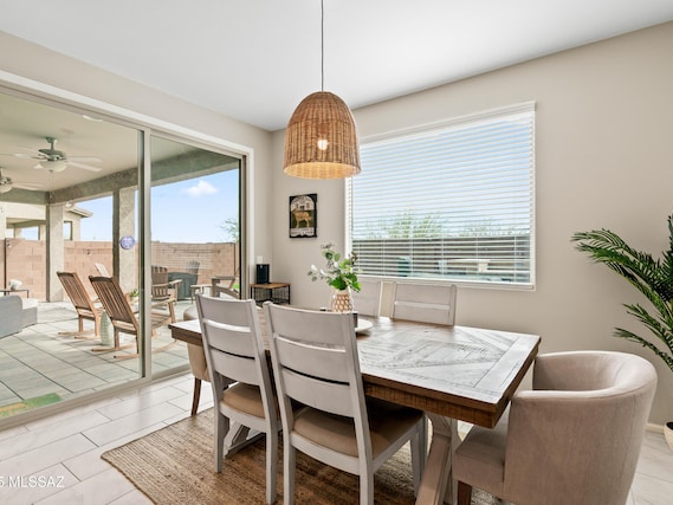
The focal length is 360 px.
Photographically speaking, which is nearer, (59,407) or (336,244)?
(59,407)

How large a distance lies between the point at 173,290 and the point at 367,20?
286 cm

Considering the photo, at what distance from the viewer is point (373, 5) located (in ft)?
7.09

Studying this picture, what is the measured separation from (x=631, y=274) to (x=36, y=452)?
12.6 ft

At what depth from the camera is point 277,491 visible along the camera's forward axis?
1814 mm

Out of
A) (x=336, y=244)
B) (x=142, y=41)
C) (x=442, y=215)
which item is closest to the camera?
(x=142, y=41)

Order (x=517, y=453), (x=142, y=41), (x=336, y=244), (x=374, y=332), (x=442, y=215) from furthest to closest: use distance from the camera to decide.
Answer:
(x=336, y=244)
(x=442, y=215)
(x=142, y=41)
(x=374, y=332)
(x=517, y=453)

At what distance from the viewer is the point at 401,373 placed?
138 centimetres

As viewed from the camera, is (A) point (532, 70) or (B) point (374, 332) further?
(A) point (532, 70)

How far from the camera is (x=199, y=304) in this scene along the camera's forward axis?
184cm

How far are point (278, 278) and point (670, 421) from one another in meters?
3.71

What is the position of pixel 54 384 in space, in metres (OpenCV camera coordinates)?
(-2.14, 1.01, 2.74)

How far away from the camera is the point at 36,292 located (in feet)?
8.89

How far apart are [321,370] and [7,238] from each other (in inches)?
102

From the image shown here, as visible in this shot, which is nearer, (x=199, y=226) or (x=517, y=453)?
(x=517, y=453)

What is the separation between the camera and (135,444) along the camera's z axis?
2.25 metres

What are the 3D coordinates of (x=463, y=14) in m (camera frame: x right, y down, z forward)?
(0.79, -1.49, 2.24)

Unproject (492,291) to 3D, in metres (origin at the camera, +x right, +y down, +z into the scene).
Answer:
(1.30, 0.32, 2.97)

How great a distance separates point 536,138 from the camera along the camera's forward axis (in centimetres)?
278

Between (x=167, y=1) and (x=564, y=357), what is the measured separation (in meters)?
2.92

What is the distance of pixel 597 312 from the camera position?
99.7 inches

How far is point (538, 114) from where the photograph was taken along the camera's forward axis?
2.77 metres

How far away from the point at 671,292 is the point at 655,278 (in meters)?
0.10
